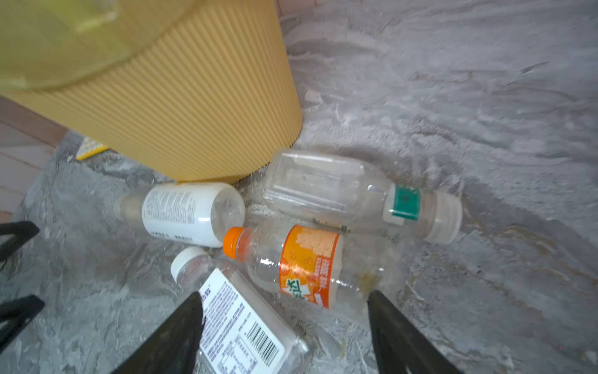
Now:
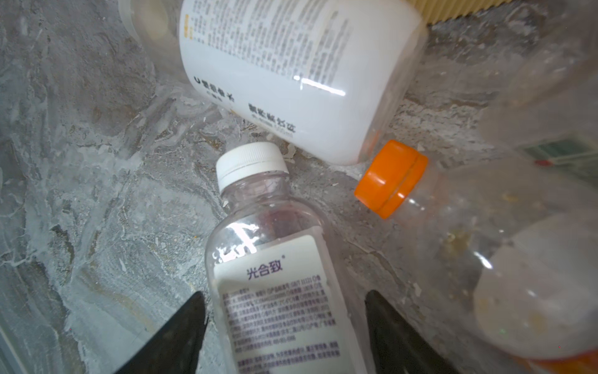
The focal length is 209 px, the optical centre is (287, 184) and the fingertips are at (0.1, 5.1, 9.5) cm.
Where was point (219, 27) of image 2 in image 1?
[156, 212]
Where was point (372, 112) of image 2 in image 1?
[211, 224]
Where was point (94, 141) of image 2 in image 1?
[96, 289]
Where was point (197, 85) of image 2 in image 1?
[153, 234]
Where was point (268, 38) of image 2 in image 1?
[173, 212]
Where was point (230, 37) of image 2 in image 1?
[161, 214]
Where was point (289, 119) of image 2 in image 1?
[188, 236]
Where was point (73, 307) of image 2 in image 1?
out of view
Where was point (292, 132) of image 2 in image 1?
[192, 240]
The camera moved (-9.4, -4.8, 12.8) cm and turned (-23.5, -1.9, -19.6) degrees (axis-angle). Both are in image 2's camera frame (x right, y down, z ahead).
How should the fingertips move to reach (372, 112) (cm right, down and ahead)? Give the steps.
Same point in image 1: (211, 224)
Lens distortion: small
Corrected for the turn = (211, 224) rotated by (23.5, 1.9, 19.6) degrees = (222, 111)
Parallax in x = 222 - 372 = -150 px
Pixels from centre = 222 - 287 = -65 px
Depth = (focal length · move right - pixels from centre · move ahead) / parallax = (209 · (-9.4) - (-65) · 12.8) / (-150) = (-1964.6 - (-832)) / (-150) = -1132.6 / (-150) = 7.6 cm
Right of the camera ≈ 3.1 cm
Down from the camera ≈ -2.4 cm
From the fingertips = (right, down, depth) - fingertips = (3.1, -2.4, 7.6) - (0.1, 5.1, 9.5) = (3.0, -7.5, -1.9) cm
Between the fingers? no
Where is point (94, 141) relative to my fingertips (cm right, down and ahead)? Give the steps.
Same point in image 1: (96, 289)
Lens distortion: small
Corrected for the turn = (96, 289) rotated by (23.5, 1.9, 19.6) degrees = (109, 134)
Parallax in x = 109 - 94 = 15 px
Pixels from centre = 109 - 287 = -178 px
Depth = (focal length · move right - pixels from centre · move ahead) / parallax = (209 · (-9.4) - (-178) · 12.8) / 15 = (-1964.6 - (-2278.4)) / 15 = 313.8 / 15 = 20.9 cm
Right of the camera ≈ -19.3 cm
Down from the camera ≈ -4.0 cm
From the fingertips = (right, down, depth) - fingertips = (-19.3, -4.0, 20.9) - (0.1, 5.1, 9.5) = (-19.4, -9.1, 11.4) cm
Between the fingers? no
